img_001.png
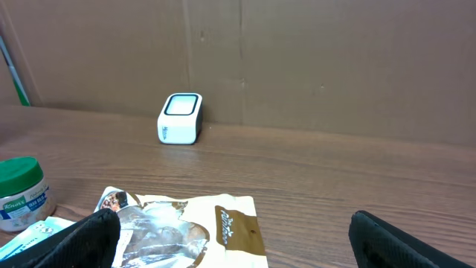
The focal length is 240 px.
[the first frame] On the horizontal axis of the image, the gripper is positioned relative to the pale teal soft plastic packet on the right.
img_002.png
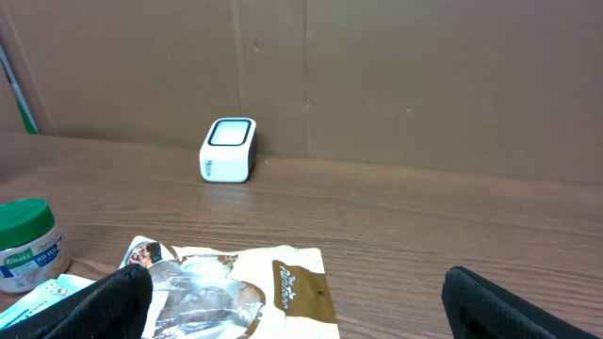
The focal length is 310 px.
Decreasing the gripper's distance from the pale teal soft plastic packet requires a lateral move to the left.
